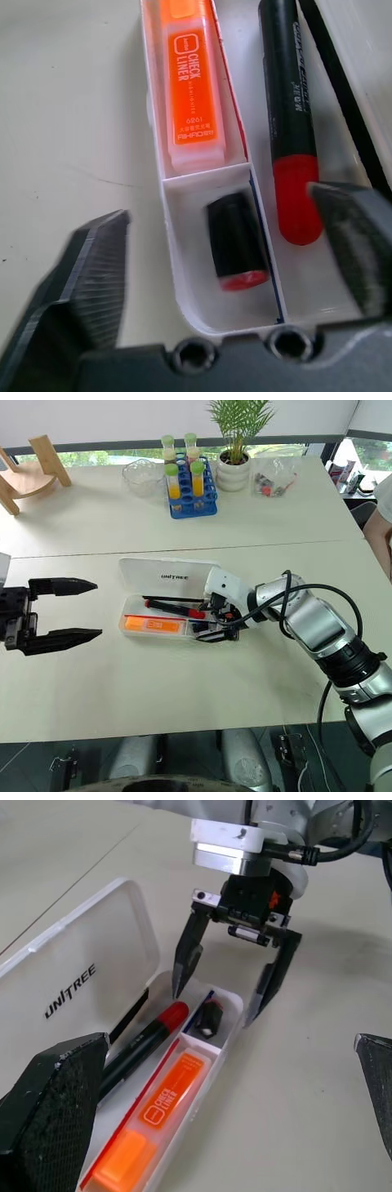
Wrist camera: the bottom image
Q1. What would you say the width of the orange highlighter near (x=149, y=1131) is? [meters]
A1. Approximately 0.030 m.

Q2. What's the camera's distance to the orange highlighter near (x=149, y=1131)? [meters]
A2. Approximately 0.234 m.

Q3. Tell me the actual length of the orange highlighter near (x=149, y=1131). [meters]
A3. Approximately 0.115 m.

